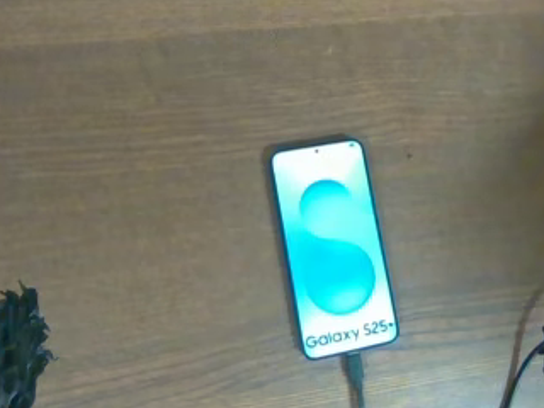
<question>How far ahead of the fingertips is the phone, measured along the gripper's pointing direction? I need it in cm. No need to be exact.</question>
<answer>26 cm</answer>
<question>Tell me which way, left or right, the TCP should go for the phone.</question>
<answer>Right</answer>
